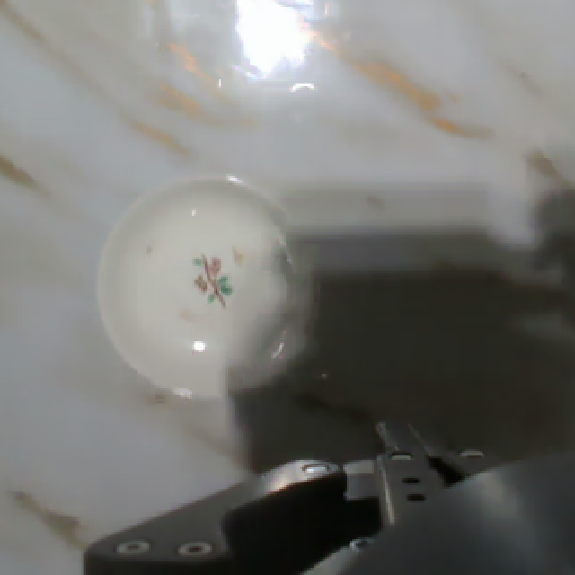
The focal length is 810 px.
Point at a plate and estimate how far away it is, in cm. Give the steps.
Position in the image: (194, 272)
Edges: (196, 180), (196, 396)
Size in the image = 396 - 180 = 216 px
Real size ≈ 10.2 cm
Depth = focal length * real size / size in the image = 810 * 10.2 / 216 = 38.2 cm
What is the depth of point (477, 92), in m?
0.374
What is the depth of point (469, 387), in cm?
39.4
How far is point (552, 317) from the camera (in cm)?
38.9
